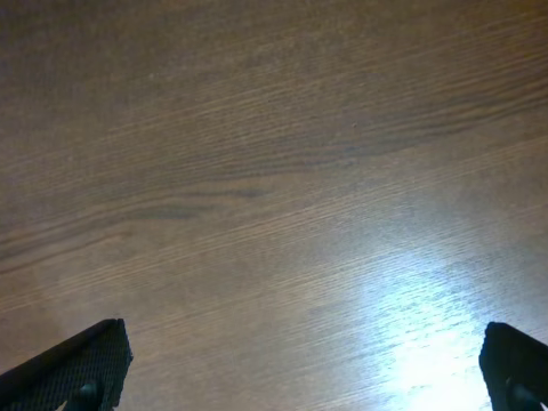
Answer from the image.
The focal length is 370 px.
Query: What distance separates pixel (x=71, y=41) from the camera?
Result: 25.0 cm
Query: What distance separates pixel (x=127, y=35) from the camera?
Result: 25.1 cm
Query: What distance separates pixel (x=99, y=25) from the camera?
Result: 24.9 cm
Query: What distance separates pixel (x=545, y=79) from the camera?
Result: 26.2 cm
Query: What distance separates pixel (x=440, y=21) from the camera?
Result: 25.4 cm
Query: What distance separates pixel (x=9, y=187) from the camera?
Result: 26.4 cm
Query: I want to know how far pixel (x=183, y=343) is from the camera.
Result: 28.7 cm
